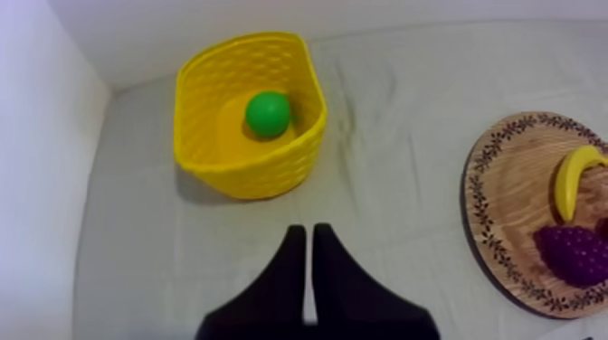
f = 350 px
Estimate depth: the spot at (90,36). Roughly 537 millimeters.
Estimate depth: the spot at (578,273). Roughly 321 millimeters.
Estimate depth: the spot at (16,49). Roughly 378 millimeters.
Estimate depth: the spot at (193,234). Roughly 481 millimeters.
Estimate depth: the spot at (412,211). Roughly 450 millimeters.
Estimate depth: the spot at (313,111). Roughly 457 millimeters.
